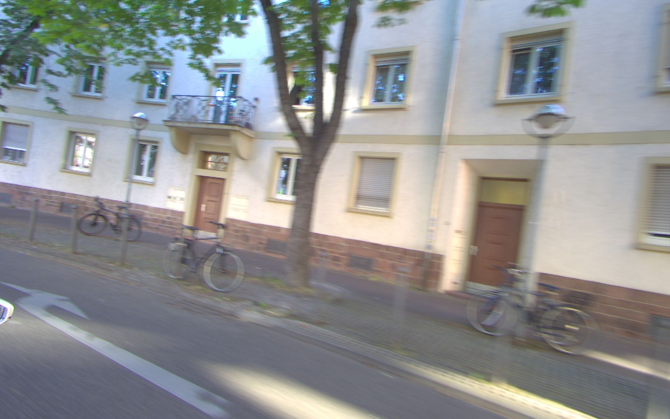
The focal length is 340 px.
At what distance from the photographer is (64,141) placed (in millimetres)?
14040

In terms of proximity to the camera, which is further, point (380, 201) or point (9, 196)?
point (9, 196)

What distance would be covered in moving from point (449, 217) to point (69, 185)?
14699 mm

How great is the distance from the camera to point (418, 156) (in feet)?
31.1

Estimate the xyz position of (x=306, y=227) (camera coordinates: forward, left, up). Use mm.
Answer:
(6924, 600, -170)

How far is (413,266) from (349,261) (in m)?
1.94

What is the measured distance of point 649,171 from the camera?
22.5 feet

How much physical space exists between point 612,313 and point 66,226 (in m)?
15.4

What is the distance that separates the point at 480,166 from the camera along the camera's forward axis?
8909 millimetres

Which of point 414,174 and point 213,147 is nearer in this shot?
point 414,174

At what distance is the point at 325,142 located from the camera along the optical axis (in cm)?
680

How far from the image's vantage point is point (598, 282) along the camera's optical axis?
7.11 m

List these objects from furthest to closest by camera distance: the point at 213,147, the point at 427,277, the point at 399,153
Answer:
the point at 213,147 > the point at 399,153 > the point at 427,277

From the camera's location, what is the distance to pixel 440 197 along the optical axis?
9.15 meters

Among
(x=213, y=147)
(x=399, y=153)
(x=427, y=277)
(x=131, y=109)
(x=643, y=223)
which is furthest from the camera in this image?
(x=131, y=109)

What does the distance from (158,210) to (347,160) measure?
767cm

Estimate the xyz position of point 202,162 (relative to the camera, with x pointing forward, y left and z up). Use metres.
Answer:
(12.93, 5.05, 2.04)

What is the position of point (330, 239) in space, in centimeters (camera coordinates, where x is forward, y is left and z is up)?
(1051, 17, -62)

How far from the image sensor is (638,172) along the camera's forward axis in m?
6.96

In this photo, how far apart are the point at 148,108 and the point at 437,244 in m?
11.9

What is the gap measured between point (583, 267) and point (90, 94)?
17861 millimetres

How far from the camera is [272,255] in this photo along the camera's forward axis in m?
11.4

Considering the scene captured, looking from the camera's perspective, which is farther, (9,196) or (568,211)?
(9,196)
